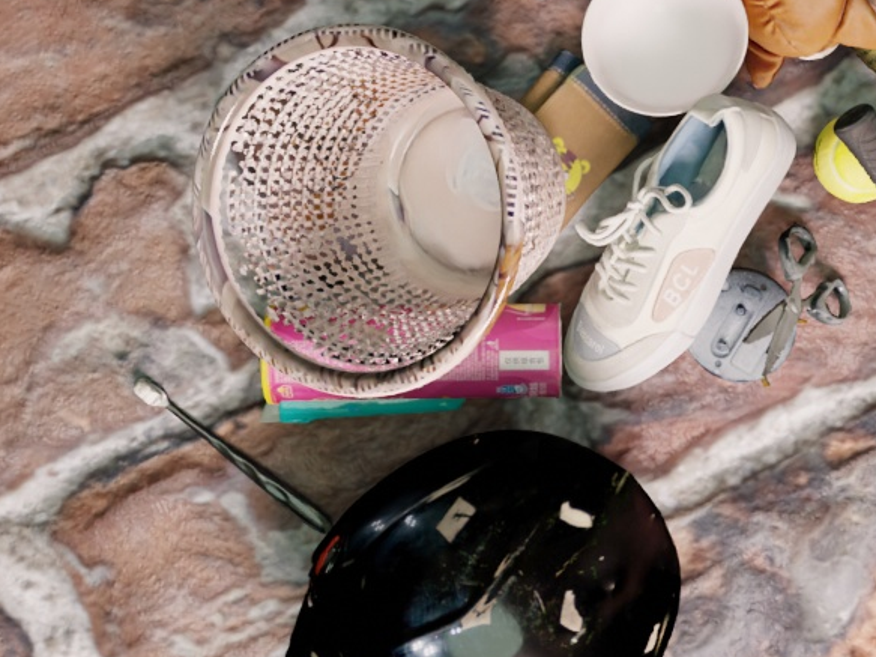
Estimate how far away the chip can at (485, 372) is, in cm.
99.2
